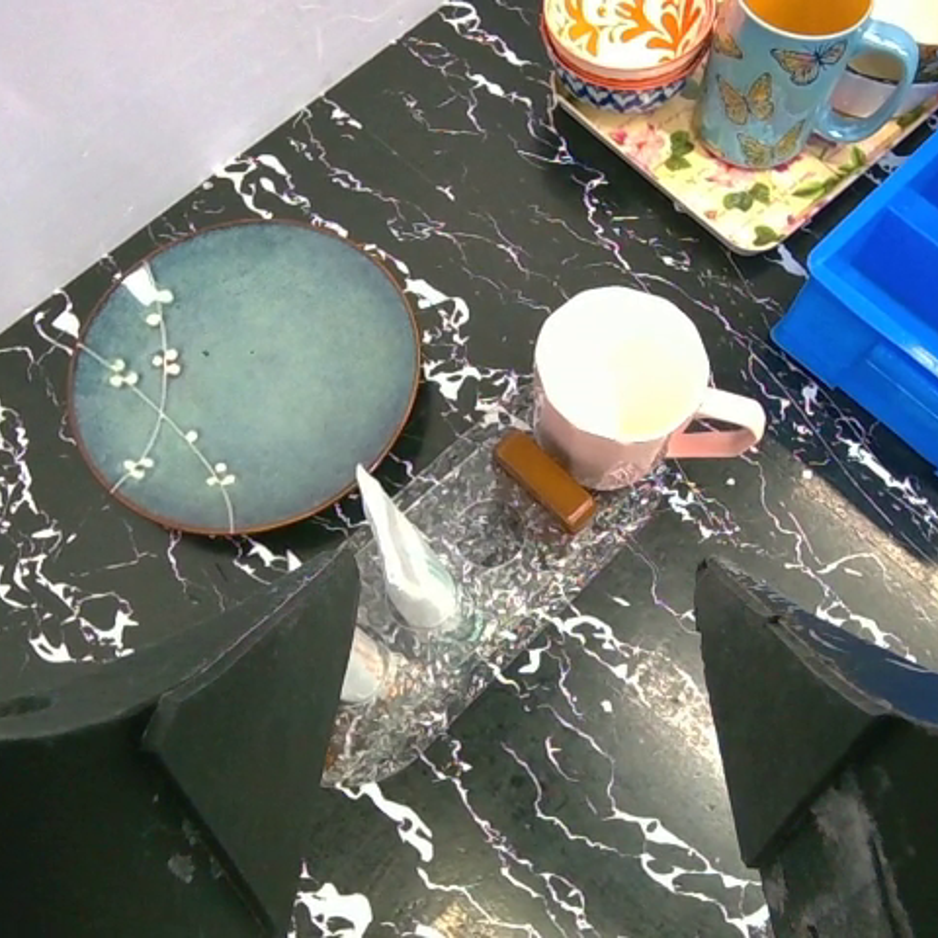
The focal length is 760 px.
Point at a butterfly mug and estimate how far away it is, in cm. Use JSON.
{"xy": [778, 57], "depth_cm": 44.9}
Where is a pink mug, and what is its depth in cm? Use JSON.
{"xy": [622, 372], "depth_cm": 36.4}
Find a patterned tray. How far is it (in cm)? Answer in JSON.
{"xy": [753, 210], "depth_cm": 53.5}
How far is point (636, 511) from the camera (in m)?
0.46
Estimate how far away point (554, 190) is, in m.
0.54
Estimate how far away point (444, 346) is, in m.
0.50
